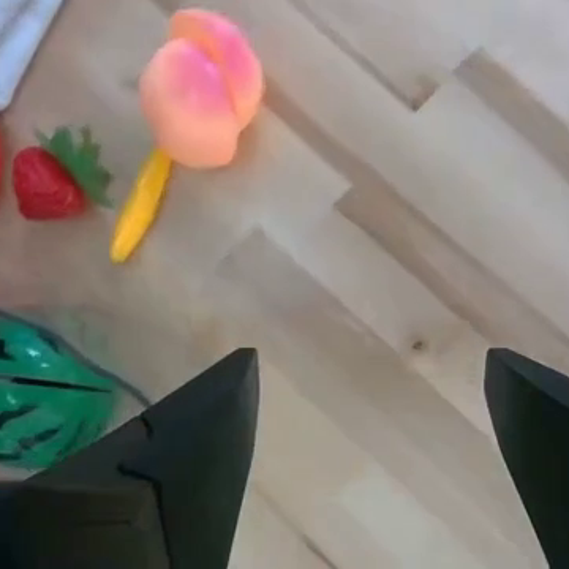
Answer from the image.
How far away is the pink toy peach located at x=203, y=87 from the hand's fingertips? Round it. About 15 cm
